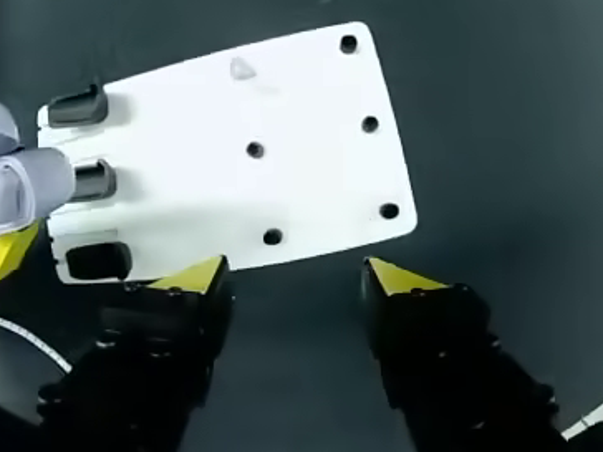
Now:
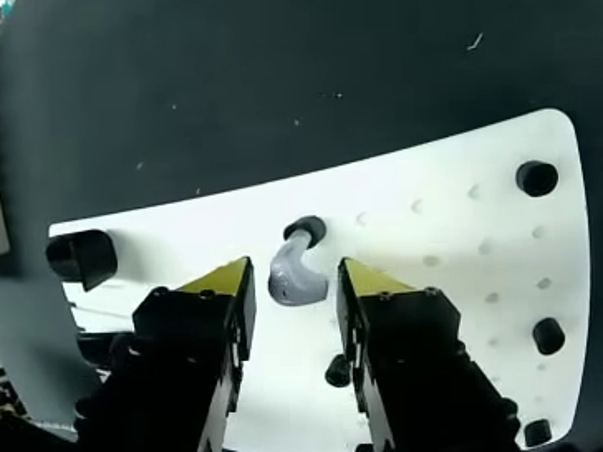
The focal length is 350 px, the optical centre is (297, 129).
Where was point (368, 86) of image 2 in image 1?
[271, 17]
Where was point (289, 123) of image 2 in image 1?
[230, 31]
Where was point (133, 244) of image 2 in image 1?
[120, 103]
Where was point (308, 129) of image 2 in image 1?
[240, 34]
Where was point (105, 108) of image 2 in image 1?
[110, 27]
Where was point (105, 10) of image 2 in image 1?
out of view
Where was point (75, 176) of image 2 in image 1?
[71, 73]
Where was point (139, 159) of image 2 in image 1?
[133, 54]
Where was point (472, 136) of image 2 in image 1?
[317, 33]
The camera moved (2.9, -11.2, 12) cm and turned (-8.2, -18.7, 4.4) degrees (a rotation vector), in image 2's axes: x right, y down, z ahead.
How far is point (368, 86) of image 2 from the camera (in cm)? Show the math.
In image 1: (271, 17)
Lens distortion: small
Without the rotation = (271, 17) rotated by (8.2, 18.7, -4.4) degrees = (378, -48)
Parallax in y = -48 - 86 = -134 px
Pixels from centre = -48 - 129 = -177 px
Depth = (focal length * move down - pixels from centre * move ahead) / parallax = (350 * (-11.2) - (-177) * 12) / (-134) = (-3920 - (-2124)) / (-134) = -1796 / (-134) = 13.4 cm
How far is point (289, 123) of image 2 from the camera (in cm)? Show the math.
In image 1: (230, 31)
Lens distortion: small
Without the rotation = (230, 31) rotated by (8.2, 18.7, -4.4) degrees = (335, -23)
Parallax in y = -23 - 123 = -146 px
Pixels from centre = -23 - 129 = -152 px
Depth = (focal length * move down - pixels from centre * move ahead) / parallax = (350 * (-11.2) - (-152) * 12) / (-146) = (-3920 - (-1824)) / (-146) = -2096 / (-146) = 14.4 cm
